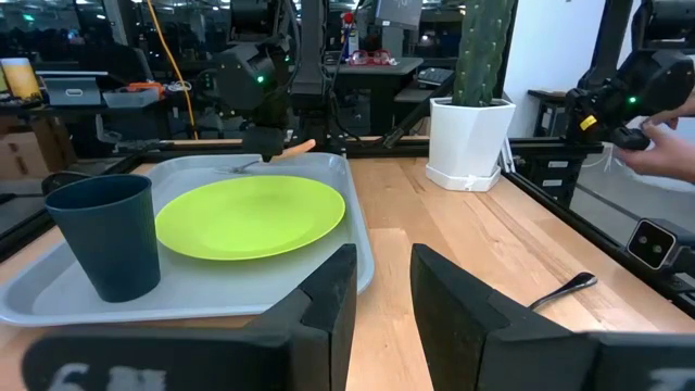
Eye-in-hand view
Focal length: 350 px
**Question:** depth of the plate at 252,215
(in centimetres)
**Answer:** 49 centimetres.

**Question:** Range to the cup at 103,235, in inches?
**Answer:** 12 inches.

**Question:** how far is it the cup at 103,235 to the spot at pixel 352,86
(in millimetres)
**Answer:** 915 millimetres.

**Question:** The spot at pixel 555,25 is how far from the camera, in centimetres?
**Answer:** 225 centimetres.

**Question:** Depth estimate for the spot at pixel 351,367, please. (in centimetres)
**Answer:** 27 centimetres.

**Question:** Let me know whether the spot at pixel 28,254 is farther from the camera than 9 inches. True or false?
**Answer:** True.

